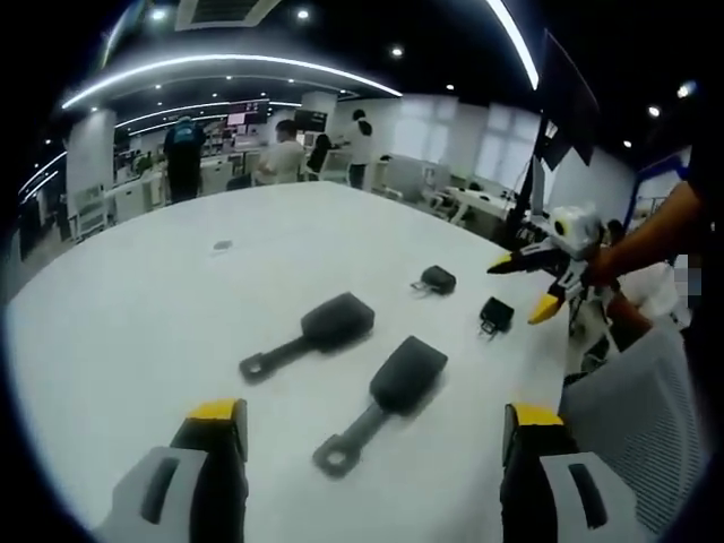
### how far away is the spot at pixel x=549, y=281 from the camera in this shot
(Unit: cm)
54.5 centimeters

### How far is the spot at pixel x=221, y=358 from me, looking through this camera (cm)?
20.5 centimeters

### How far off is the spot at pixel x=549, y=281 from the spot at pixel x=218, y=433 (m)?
0.740 meters

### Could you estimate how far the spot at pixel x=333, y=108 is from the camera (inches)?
195.5 inches

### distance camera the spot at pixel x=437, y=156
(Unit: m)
4.245 meters

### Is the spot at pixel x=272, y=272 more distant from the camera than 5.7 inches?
Yes

